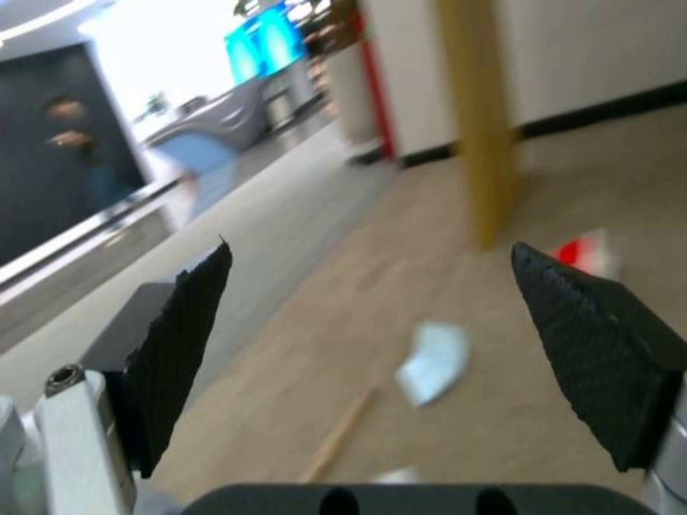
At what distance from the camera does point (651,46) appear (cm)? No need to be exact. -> 98
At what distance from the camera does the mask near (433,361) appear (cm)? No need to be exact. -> 61
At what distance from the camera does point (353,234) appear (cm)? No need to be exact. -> 127
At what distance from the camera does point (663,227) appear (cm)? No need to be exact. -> 65
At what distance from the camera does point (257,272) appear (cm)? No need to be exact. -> 140
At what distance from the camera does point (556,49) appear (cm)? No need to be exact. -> 111
